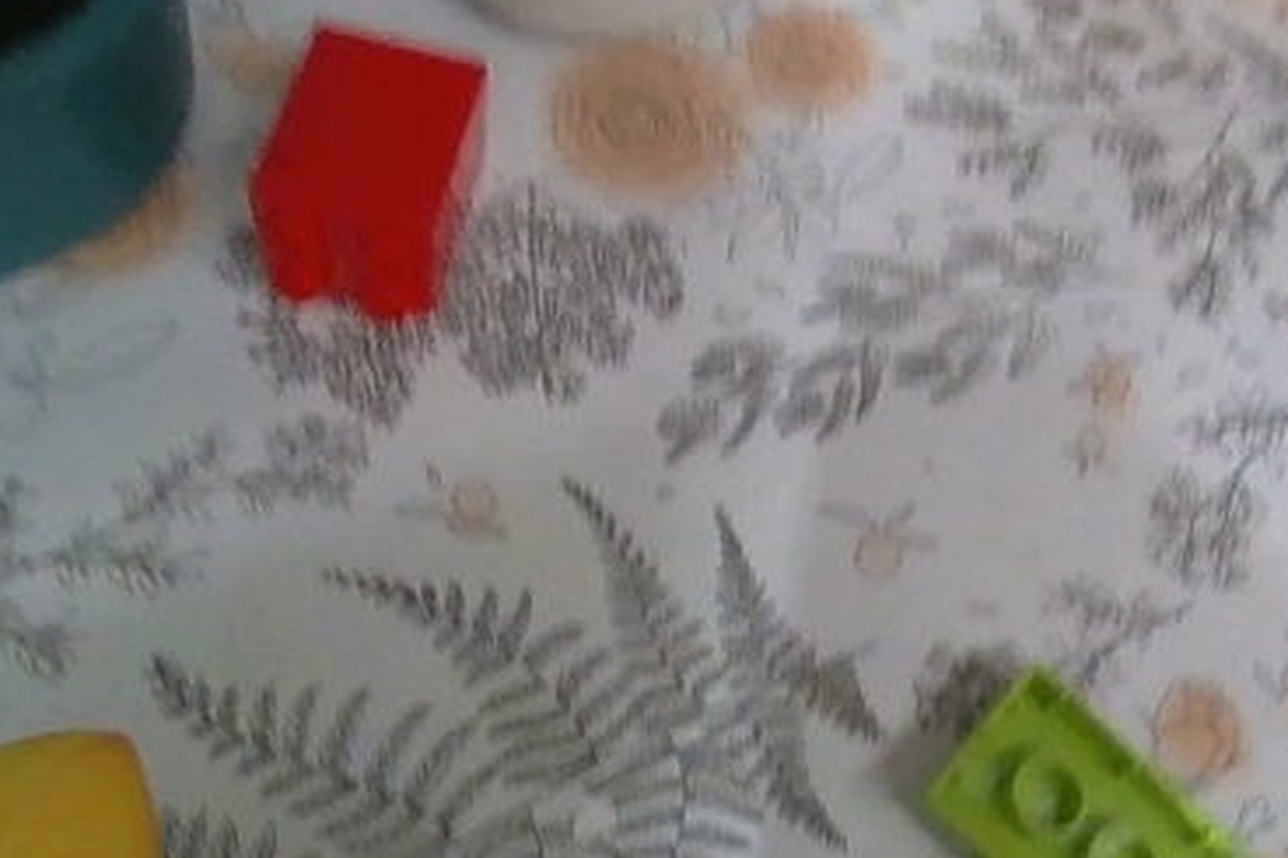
To hide the red lego near [372, 162], which half of the photo should you cover, the right or left?
=> left
Which side of centre would the green lego near [1065, 814] appear on in a copy of this photo wrongly mirrored left-to-right once, left or right?
=> left
To crop away whatever lies beyond the green lego near [1065, 814], on the side opposite the red lego near [372, 162], which edge of the image would you trim, left or right?
=> right
If the photo were read like a map with north at the top, which of the green lego near [1065, 814] or the red lego near [372, 162] would be further north?
=> the red lego
